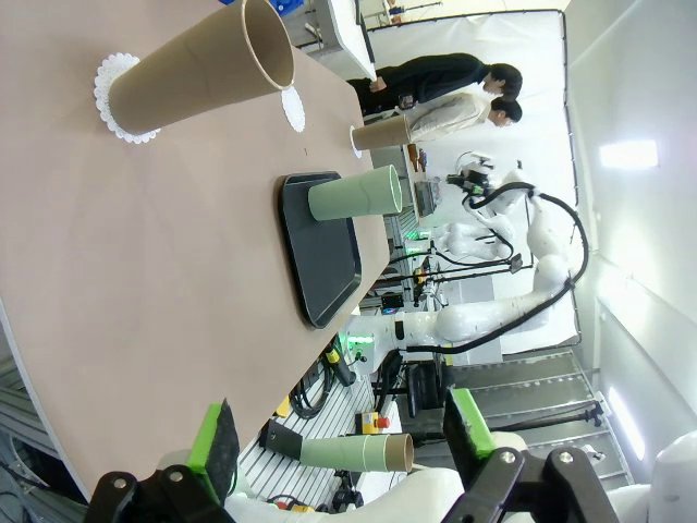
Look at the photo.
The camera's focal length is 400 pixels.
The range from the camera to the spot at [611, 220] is 327.4 cm.
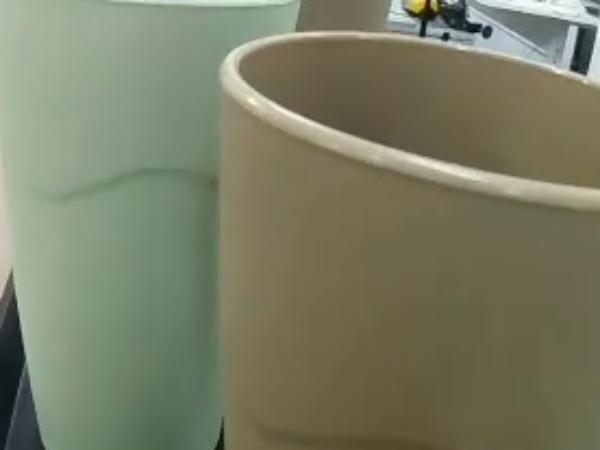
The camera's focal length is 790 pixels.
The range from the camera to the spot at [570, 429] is 10.7 cm.
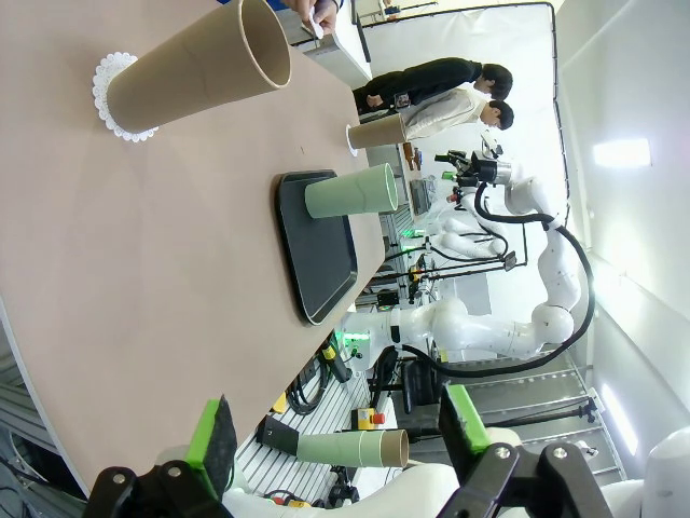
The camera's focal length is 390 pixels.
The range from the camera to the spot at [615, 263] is 320.3 cm.
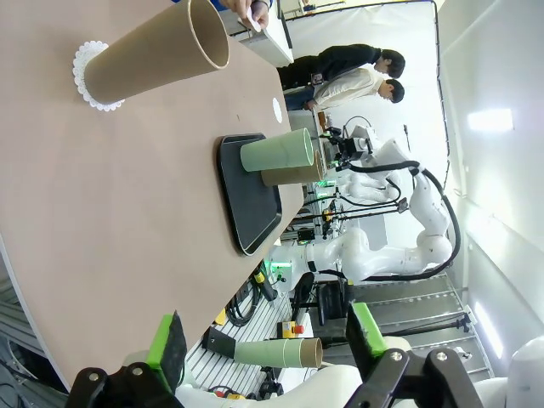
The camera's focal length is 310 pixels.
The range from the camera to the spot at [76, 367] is 23.3 cm.
